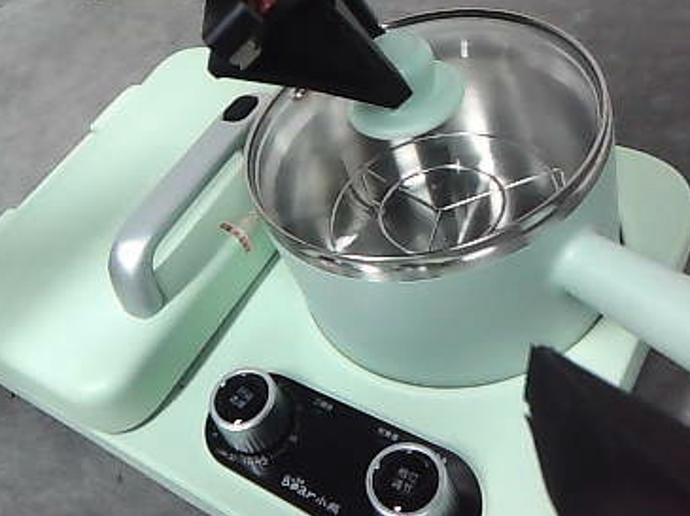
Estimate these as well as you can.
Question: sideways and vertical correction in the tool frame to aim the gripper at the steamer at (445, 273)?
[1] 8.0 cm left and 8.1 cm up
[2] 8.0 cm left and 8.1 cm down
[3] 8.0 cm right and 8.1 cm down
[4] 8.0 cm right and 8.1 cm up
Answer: [3] 8.0 cm right and 8.1 cm down

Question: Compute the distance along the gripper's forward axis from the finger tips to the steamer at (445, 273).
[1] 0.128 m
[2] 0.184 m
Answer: [2] 0.184 m

